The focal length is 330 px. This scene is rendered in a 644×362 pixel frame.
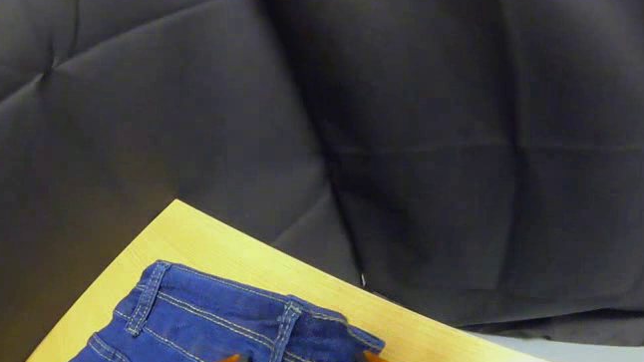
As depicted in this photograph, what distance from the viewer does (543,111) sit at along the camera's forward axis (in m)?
0.36

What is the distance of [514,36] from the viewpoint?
1.060 feet

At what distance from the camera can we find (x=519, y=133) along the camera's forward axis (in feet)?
1.31

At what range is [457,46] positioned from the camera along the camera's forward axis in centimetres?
37.3

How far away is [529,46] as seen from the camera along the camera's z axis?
0.32m

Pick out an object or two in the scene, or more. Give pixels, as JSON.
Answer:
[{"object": "jeans", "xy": [211, 357]}, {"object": "waist", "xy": [251, 307]}]
